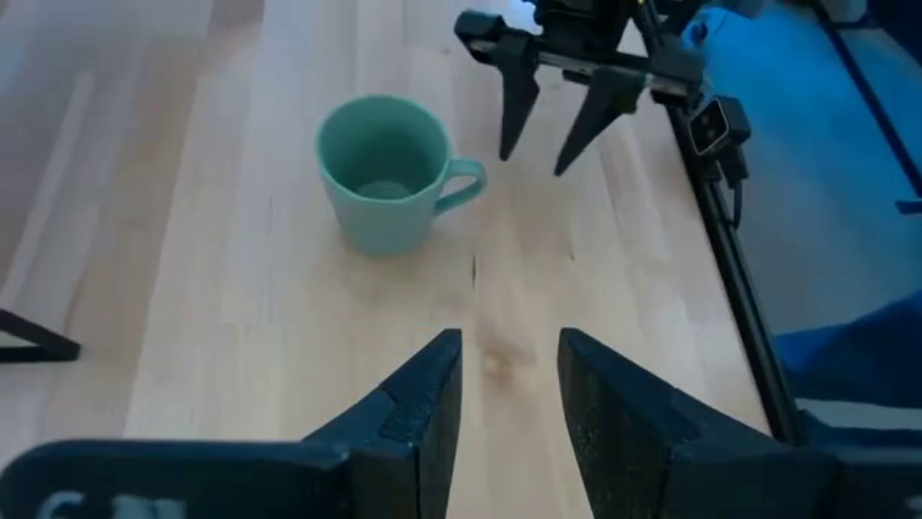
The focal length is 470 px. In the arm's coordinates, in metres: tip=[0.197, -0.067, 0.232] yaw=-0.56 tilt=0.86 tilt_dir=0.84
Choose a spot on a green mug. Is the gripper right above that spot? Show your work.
Green mug: pixel (389, 166)
Spot straight below the gripper: (414, 457)
Gap right in the image ≈ -0.035 m
Gap up in the image ≈ 0.219 m
Image right, in the arm's axes = (cos(yaw), sin(yaw)) = (cos(-0.56), sin(-0.56)) = (0.847, -0.531)
Image up, in the arm's axes = (-sin(yaw), cos(yaw)) = (0.531, 0.847)
Move = gap right × image right + gap up × image up = -0.035 × (0.847, -0.531) + 0.219 × (0.531, 0.847) = (0.087, 0.204) m
Goal = tip + move = (0.197, -0.067) + (0.087, 0.204) = (0.284, 0.137) m
Distance to move = √(0.087² + 0.204²) = 0.222 m
Lined up (within 0.02 m)? 0.222 ≥ 0.02, so no
